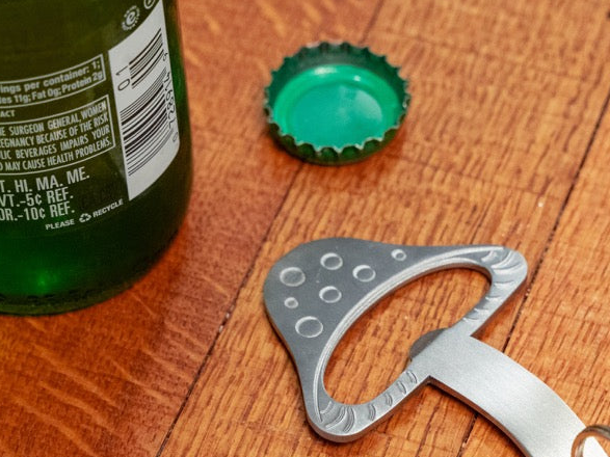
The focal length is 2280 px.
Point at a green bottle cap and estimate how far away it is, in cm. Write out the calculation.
Pixel: (336, 103)
Opposite edges: (264, 109), (410, 97)
Size in the image = sqrt((410 - 264)**2 + (109 - 97)**2) = 146 px
True size ~ 3.1 cm
Distance from the camera = focal length * true size / size in the image = 2280 * 3.1 / 146 = 48.4 cm
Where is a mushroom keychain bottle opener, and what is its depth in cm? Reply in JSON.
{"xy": [455, 369], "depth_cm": 43.5}
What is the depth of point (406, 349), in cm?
44.3
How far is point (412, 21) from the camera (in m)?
0.496
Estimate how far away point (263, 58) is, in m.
0.488
